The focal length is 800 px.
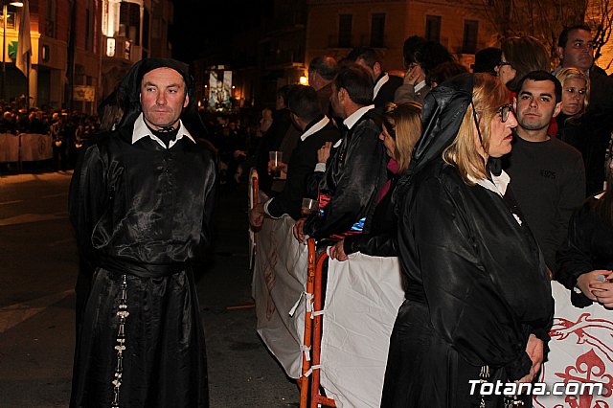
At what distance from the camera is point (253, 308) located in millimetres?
9234

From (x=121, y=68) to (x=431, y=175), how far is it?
159 feet

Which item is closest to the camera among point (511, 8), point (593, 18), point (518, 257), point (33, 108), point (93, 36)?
point (518, 257)

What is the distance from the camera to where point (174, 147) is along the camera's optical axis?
4641 mm

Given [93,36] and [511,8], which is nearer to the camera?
[511,8]

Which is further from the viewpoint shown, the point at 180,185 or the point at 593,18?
the point at 593,18

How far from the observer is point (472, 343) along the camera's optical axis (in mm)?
3223

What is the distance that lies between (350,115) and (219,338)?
116 inches

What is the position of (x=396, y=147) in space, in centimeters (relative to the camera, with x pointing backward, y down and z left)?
(-521, -37, -58)

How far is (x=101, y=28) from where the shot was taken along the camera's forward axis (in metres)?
46.8

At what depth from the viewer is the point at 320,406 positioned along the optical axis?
575 cm

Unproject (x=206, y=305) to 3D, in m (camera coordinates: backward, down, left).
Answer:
(-9.27, 1.17, 1.16)

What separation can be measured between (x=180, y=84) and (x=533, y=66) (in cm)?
300

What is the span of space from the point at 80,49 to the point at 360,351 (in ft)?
133

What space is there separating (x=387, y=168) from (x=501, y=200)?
240 centimetres

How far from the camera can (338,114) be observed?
6219 millimetres

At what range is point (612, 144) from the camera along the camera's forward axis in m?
4.66

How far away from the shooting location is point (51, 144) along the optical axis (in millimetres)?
27719

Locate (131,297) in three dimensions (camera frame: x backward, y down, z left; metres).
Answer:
(-4.48, 0.52, 0.98)

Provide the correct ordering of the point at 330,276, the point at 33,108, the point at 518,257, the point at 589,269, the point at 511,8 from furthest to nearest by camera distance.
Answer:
the point at 33,108
the point at 511,8
the point at 330,276
the point at 589,269
the point at 518,257

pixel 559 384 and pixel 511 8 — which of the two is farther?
pixel 511 8

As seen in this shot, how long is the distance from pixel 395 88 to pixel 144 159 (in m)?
5.03

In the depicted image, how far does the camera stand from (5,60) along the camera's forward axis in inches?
1253
